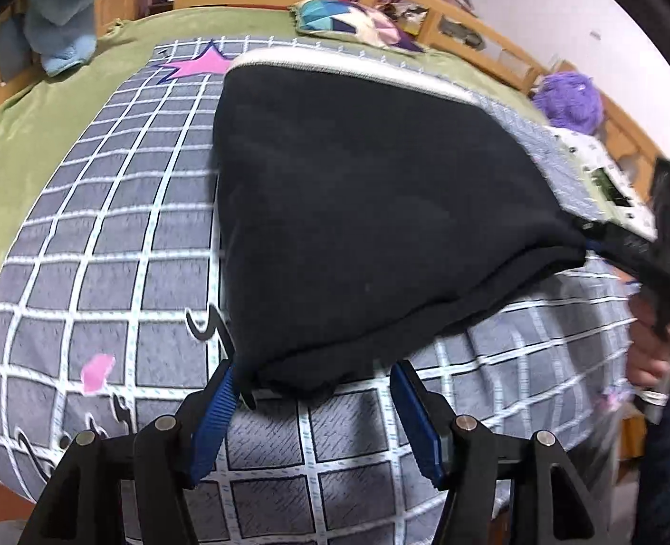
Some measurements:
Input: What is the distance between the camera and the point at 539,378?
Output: 6.8 inches
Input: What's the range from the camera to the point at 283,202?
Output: 5.6 inches
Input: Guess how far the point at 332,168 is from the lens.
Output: 6.5 inches
